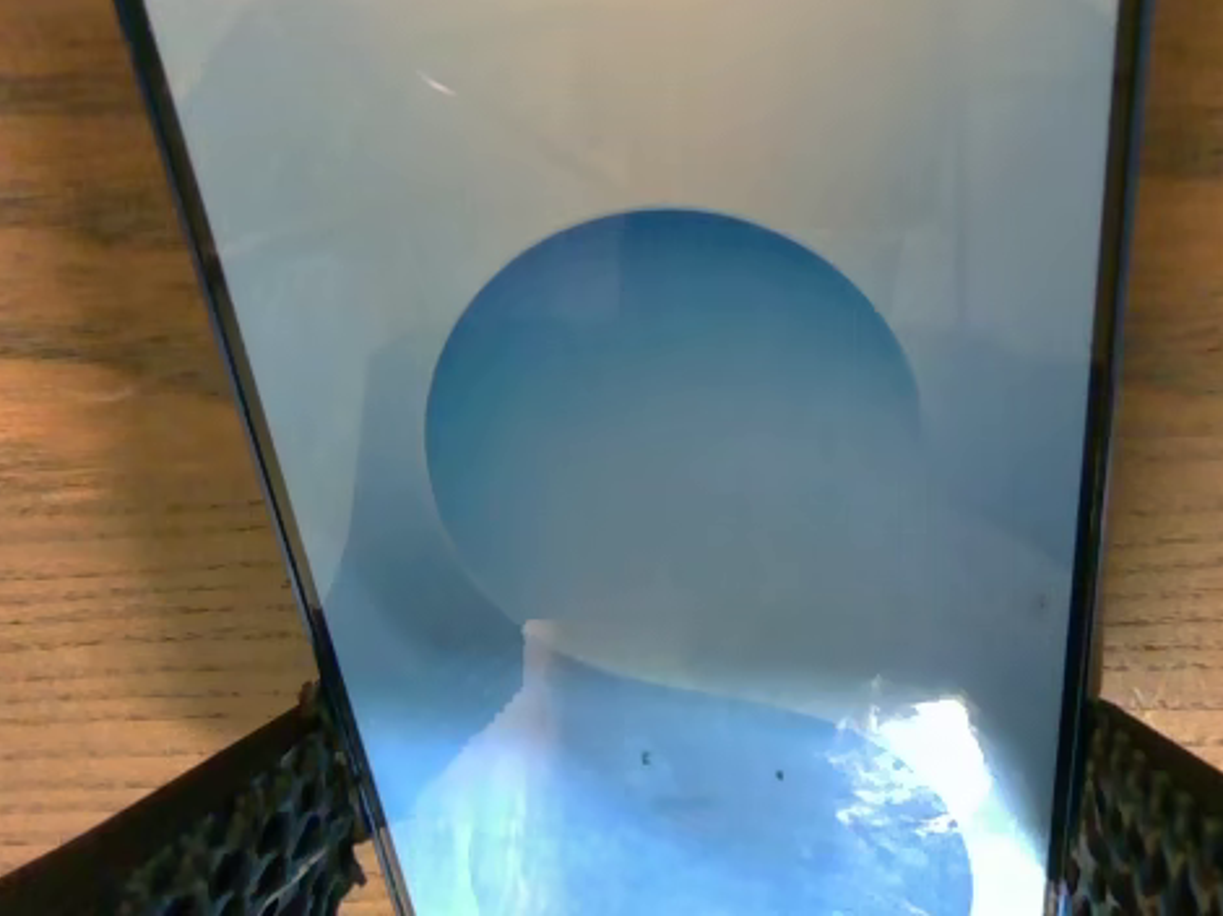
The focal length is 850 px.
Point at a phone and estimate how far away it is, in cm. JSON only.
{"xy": [659, 243], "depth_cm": 7.5}
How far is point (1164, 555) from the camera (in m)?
0.087
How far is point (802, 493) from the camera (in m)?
0.083
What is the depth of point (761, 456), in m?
0.082
